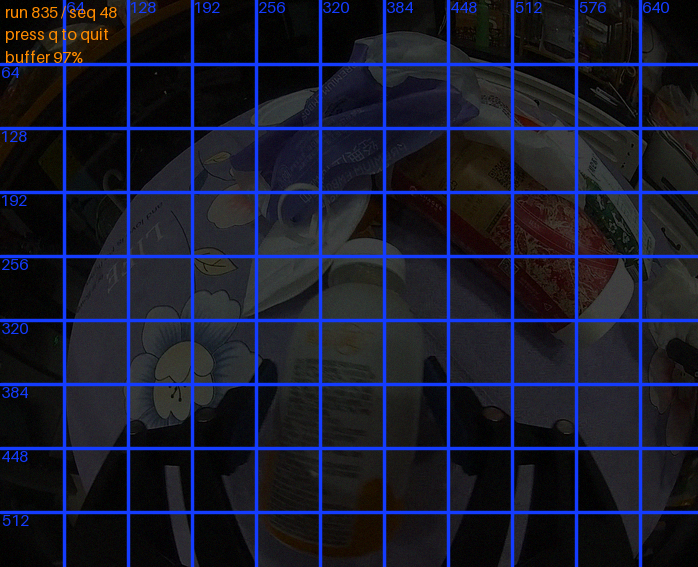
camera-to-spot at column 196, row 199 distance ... 10.1 inches
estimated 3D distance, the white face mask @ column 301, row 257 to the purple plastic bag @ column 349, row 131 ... 3.0 inches
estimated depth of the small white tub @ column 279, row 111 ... 9.3 inches
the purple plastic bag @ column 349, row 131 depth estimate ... 4.2 inches
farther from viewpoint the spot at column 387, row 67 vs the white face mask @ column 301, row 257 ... the white face mask @ column 301, row 257
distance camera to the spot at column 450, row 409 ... 3.2 inches
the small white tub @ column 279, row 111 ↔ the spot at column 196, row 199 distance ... 5.3 inches
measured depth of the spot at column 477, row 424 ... 2.8 inches
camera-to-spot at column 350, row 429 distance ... 3.0 inches
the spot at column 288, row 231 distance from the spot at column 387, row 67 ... 4.3 inches
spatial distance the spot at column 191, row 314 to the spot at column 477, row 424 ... 7.8 inches
